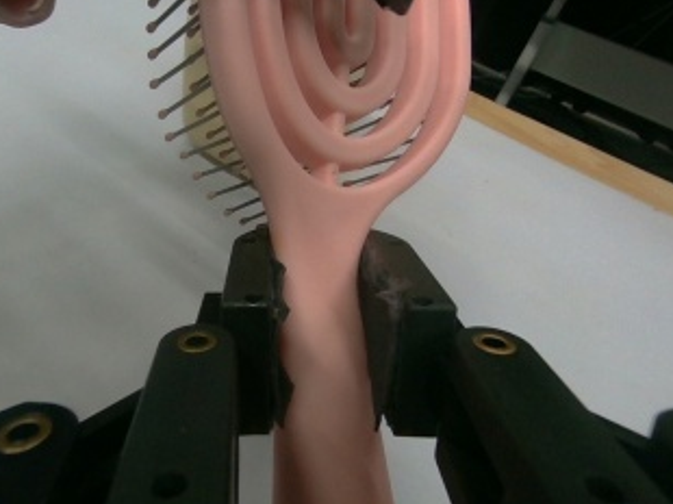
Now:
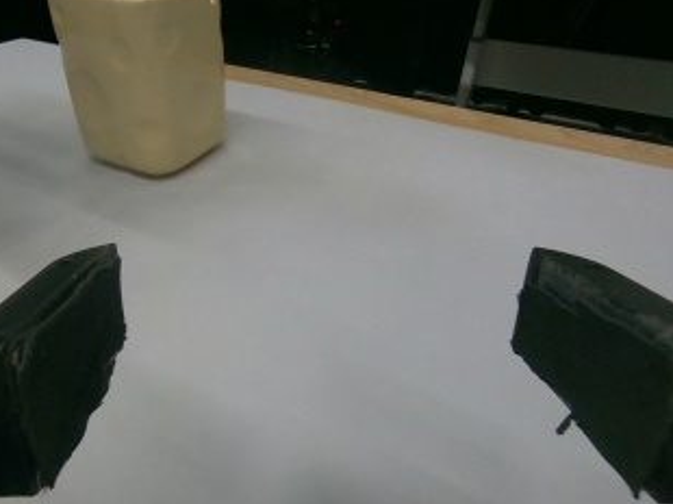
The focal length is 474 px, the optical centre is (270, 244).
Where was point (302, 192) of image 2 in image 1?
[436, 248]
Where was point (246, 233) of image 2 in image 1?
hidden
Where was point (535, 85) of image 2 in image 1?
[592, 83]
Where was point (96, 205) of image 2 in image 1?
[199, 223]
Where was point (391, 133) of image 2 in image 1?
[522, 175]
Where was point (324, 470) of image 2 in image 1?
out of view
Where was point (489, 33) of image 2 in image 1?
[562, 16]
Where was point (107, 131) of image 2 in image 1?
[222, 130]
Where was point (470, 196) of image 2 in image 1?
[621, 291]
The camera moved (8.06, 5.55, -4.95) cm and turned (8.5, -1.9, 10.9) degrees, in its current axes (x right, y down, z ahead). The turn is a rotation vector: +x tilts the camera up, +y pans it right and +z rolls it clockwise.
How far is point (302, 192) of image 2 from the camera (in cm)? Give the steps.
Match in image 1: (436, 248)
Lens distortion: small
Corrected for the turn = (436, 248) rotated by (-8.5, 1.9, -10.9) degrees = (460, 285)
Parallax in x = 460 - 302 = 158 px
Pixels from centre = 460 - 270 = 190 px
Depth = (focal length · move right - pixels from centre · move ahead) / parallax = (474 · 8.06 - 190 · (-4.95)) / 158 = (3820.44 - (-940.5)) / 158 = 4760.94 / 158 = 30.1 cm
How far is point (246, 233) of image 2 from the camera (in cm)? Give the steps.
Match in image 1: hidden, so can't triangulate
Depth by eye ≈ 26.7 cm
